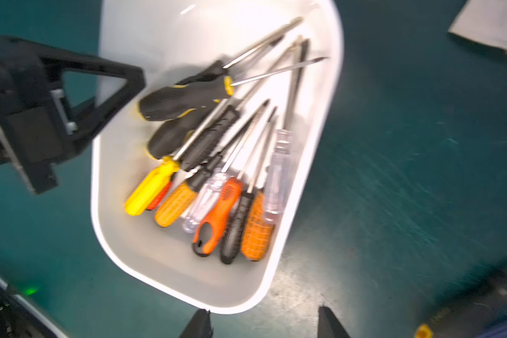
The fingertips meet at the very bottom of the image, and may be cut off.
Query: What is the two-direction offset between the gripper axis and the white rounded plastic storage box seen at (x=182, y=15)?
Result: Go 6.9 cm to the left and 11.3 cm up.
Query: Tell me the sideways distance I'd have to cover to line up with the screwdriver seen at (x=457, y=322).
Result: Estimate: 15.3 cm to the right.
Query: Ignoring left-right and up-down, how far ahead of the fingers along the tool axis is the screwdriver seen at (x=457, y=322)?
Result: That'd be 7.6 cm.
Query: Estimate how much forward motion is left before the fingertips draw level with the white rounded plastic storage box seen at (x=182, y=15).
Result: 19.3 cm or so.
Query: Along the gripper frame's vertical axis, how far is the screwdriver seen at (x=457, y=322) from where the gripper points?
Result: For the arm to point straight at the screwdriver seen at (x=457, y=322), its up/down shift in the gripper's own frame is 9.1 cm down.
